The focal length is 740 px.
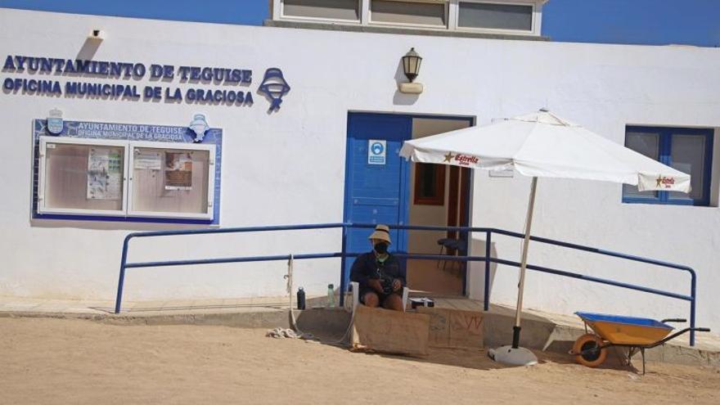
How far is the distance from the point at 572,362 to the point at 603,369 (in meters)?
0.32

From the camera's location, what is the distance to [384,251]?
7941 millimetres

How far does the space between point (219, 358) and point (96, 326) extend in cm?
165

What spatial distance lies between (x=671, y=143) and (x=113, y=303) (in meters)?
7.34

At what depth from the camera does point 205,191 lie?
30.2 feet

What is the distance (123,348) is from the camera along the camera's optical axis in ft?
22.6

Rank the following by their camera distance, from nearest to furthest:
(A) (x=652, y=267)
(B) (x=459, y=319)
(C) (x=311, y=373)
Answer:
1. (C) (x=311, y=373)
2. (B) (x=459, y=319)
3. (A) (x=652, y=267)

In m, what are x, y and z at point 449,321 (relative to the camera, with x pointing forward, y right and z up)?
(8.11, 0.98, -1.29)

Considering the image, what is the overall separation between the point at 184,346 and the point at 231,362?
2.12 feet

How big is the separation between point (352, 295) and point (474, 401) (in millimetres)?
2214

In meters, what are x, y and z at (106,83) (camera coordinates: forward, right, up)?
(9.06, -3.08, 1.45)

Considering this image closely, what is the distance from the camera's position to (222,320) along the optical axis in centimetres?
801

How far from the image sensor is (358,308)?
7621 millimetres

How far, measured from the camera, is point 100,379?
234 inches

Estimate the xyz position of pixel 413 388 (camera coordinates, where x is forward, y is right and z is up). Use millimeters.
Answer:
(6332, 456, -1580)

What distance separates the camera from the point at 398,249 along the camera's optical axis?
9.62 m

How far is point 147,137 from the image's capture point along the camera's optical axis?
912 centimetres

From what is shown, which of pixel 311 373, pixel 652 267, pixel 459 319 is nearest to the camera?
pixel 311 373

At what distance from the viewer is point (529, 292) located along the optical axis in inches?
370

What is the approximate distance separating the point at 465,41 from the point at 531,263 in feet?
9.62

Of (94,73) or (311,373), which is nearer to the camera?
(311,373)

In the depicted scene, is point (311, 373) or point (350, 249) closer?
point (311, 373)

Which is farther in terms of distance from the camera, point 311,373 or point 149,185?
point 149,185
